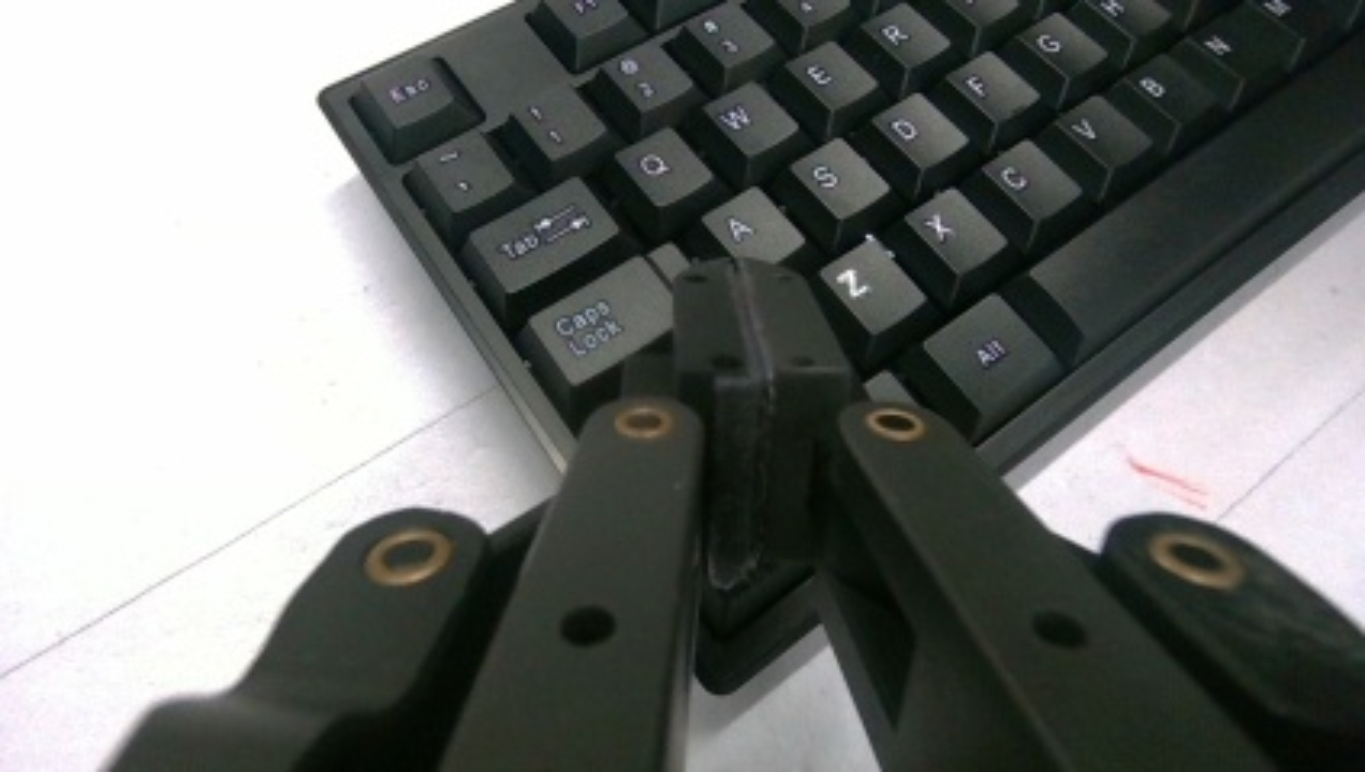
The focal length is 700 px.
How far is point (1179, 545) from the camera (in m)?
0.062
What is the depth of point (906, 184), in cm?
12.3
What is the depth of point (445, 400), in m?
0.125
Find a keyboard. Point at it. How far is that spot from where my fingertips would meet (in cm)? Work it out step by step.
Where the fingertips would meet: at (713, 355), depth ≈ 10.8 cm
Keyboard: at (1025, 168), depth ≈ 12.2 cm
Ahead = object depth - fingertip depth = 12.2 - 10.8 = 1.4 cm
Right of the fingertips ≈ 5.6 cm
Down from the fingertips ≈ -3.4 cm
Distance = sqrt(ahead^2 + right^2 + down^2) = sqrt(1.4^2 + 5.6^2 + (-3.4)^2) = 6.7 cm
